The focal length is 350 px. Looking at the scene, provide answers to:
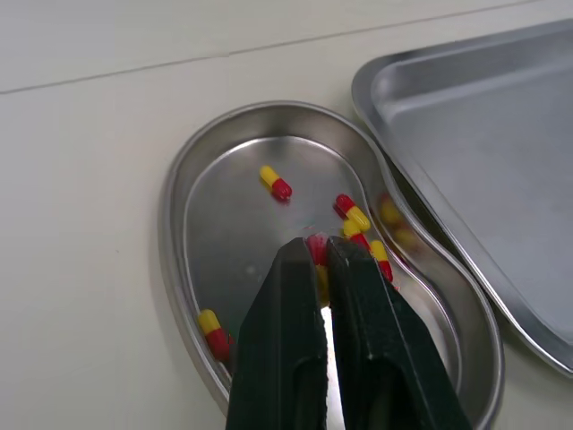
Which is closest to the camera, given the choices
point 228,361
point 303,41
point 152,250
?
point 228,361

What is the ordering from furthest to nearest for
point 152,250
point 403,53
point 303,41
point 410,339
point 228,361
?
point 303,41 > point 403,53 > point 152,250 > point 228,361 > point 410,339

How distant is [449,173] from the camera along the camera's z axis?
0.709 feet

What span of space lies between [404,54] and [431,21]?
0.394ft

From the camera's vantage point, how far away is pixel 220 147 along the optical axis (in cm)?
19.7

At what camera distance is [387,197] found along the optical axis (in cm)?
17.4

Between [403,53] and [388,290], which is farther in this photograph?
[403,53]

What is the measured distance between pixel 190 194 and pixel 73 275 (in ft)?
0.215

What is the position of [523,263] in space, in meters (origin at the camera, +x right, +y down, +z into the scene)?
(0.124, 0.025, 0.184)

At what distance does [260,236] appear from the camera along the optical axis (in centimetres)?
18.0

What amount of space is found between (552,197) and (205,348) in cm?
21.7

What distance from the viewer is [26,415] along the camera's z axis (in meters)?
0.133

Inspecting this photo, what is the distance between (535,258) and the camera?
187mm

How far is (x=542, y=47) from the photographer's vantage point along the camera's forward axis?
27.2cm

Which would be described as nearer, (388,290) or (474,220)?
(388,290)

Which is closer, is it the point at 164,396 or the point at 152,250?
the point at 164,396

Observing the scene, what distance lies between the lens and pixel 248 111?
20.3 cm

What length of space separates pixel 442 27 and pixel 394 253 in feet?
0.807

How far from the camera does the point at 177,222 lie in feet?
0.529

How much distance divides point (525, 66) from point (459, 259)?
0.221 meters

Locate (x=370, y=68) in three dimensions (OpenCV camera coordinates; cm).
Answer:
(5.2, -9.4, 22.1)

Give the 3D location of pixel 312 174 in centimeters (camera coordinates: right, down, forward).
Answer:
(1.4, -2.4, 20.1)

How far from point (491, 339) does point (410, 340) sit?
0.344 ft
